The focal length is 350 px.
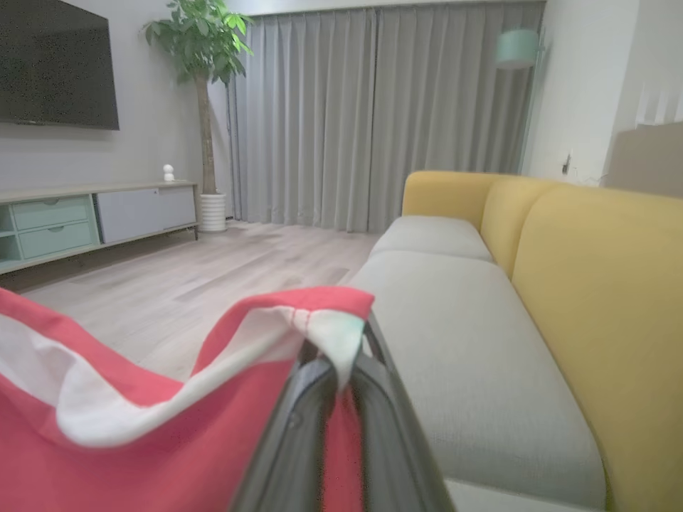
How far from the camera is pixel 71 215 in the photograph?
1.973 m

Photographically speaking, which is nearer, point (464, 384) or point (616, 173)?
point (464, 384)

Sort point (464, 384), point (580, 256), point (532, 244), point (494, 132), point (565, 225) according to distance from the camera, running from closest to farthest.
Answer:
point (464, 384) < point (580, 256) < point (565, 225) < point (532, 244) < point (494, 132)

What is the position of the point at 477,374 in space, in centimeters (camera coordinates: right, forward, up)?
(24.6, 62.0, -21.5)

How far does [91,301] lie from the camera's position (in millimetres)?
1711

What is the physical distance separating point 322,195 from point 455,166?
133.7 centimetres

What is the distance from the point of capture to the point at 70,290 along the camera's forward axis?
184.4 cm

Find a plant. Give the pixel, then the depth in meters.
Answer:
[201,42], 2.968 meters

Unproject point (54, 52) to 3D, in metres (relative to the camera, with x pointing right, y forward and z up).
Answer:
(-1.613, 1.983, 1.144)

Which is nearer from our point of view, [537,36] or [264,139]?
[537,36]

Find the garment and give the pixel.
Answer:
[27, 427]

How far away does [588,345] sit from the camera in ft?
2.155

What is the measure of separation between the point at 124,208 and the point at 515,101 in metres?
3.173

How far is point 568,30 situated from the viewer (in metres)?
2.171

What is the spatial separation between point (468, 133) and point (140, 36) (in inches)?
107.17

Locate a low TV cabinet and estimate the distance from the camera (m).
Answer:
(27,220), 1.753 m

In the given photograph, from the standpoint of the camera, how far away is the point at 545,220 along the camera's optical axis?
111.6 cm

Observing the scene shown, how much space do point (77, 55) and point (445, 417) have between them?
2754 millimetres

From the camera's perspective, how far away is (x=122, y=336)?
140.1cm

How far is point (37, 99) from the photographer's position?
1913 millimetres
